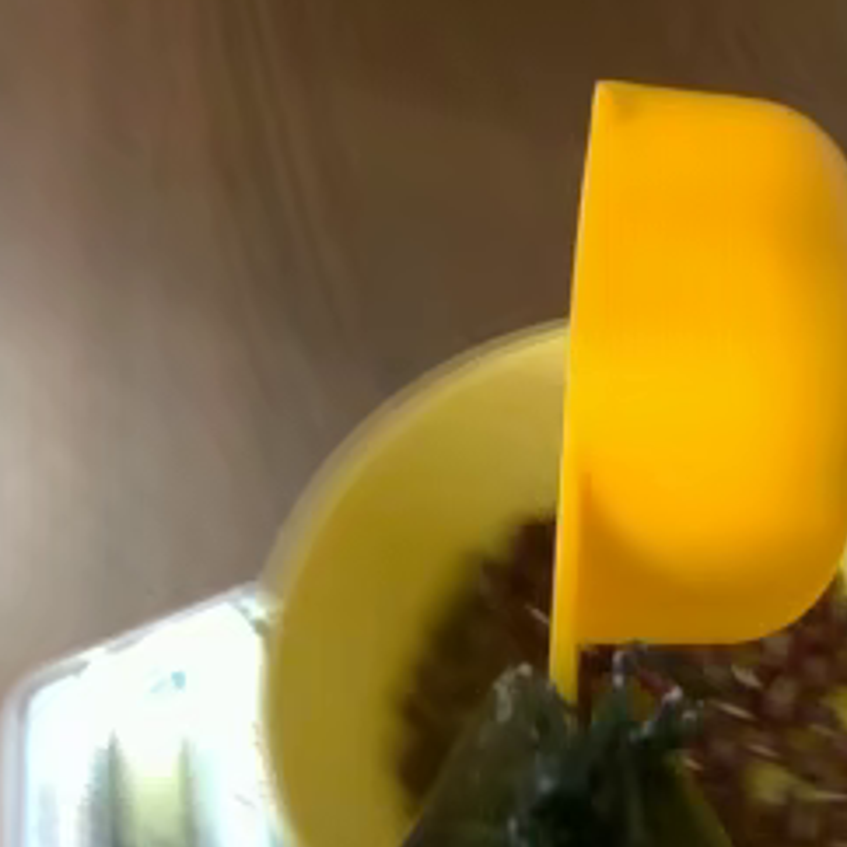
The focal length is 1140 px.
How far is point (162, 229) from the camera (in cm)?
37.9
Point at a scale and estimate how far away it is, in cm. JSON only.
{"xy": [138, 845], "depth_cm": 22.7}
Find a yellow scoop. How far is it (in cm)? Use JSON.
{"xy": [719, 309], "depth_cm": 10.7}
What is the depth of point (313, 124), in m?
0.406
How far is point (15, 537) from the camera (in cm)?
30.3
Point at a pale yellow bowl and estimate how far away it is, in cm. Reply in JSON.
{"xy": [439, 474], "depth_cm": 21.5}
